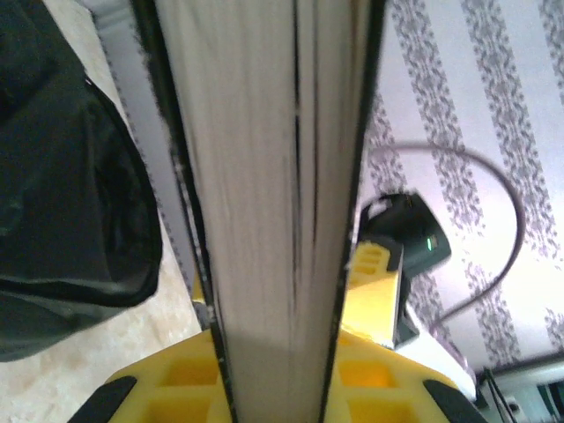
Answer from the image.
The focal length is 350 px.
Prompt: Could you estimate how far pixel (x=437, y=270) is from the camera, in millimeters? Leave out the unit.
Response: 760

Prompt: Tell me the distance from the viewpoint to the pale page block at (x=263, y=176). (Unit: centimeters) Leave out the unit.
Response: 5.0

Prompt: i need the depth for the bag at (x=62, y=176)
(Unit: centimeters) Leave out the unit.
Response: 28.5

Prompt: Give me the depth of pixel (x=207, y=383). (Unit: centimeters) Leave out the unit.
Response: 7.3

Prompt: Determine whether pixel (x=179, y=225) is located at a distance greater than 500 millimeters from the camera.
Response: yes

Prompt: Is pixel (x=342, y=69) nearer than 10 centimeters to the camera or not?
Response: yes

